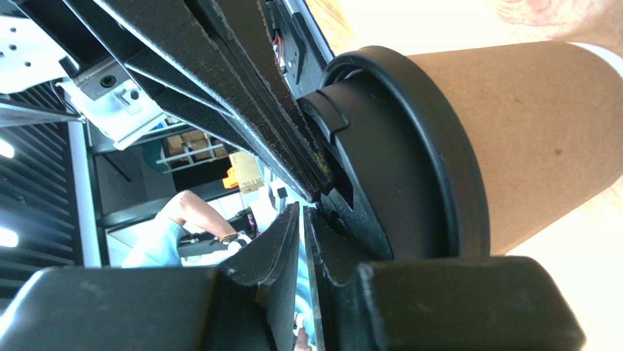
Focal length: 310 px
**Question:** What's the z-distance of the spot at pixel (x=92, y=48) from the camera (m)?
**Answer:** 0.116 meters

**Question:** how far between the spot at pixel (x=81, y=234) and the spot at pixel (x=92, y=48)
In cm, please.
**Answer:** 431.6 centimeters

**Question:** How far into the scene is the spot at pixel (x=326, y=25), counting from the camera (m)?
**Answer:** 0.321 meters

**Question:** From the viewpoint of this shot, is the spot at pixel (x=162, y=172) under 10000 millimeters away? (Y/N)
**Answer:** Y

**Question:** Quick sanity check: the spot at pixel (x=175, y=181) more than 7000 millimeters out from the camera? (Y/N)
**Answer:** N

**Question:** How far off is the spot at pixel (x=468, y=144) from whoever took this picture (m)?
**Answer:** 0.074 meters

